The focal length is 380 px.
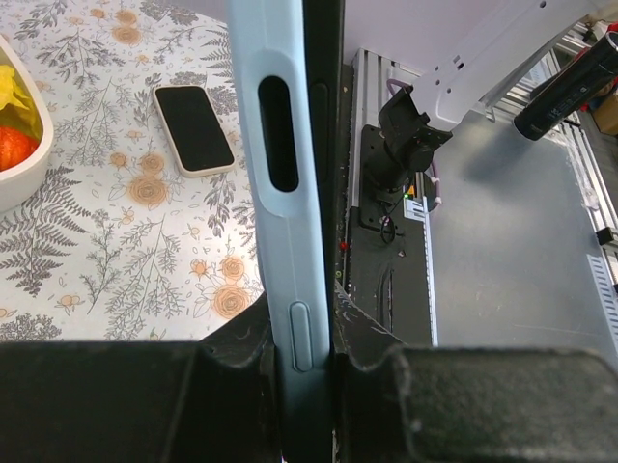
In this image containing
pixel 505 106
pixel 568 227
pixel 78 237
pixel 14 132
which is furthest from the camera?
pixel 505 106

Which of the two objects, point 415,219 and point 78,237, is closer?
point 78,237

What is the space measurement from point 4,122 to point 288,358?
0.43m

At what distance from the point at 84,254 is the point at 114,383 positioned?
0.43 meters

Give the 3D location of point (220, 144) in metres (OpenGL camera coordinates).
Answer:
(-0.122, 0.123, -0.510)

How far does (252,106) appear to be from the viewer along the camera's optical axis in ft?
0.20

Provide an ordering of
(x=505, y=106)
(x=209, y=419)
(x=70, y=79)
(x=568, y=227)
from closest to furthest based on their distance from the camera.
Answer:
(x=209, y=419) → (x=70, y=79) → (x=568, y=227) → (x=505, y=106)

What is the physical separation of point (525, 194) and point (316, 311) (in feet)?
2.44

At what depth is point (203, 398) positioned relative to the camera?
39 mm

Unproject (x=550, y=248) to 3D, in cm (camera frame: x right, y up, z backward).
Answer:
(41.7, -2.3, -64.7)

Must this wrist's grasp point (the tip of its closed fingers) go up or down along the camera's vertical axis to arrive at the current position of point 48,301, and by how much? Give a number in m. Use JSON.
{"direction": "down", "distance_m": 0.046}

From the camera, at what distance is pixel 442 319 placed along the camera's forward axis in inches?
19.99

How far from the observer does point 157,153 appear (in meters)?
0.48

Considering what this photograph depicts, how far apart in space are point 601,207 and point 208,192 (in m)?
0.77

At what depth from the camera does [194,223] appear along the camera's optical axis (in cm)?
45.7

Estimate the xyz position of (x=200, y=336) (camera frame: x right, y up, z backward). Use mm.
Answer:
(-117, -108, -400)

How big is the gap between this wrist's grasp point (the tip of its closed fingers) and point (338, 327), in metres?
0.06

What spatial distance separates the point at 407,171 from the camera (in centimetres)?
52.4

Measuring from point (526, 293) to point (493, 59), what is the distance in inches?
14.40

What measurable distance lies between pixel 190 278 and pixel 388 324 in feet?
0.82

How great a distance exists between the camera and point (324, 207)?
0.230 feet

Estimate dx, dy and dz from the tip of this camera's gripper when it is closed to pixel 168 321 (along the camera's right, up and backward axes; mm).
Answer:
(-148, -72, -247)

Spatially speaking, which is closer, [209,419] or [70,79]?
[209,419]

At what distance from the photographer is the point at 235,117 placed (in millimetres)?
557

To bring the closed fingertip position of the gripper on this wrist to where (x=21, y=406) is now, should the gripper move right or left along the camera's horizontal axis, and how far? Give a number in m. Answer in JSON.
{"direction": "left", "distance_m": 0.022}

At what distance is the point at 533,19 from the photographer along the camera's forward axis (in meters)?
0.35

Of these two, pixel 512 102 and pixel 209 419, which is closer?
pixel 209 419
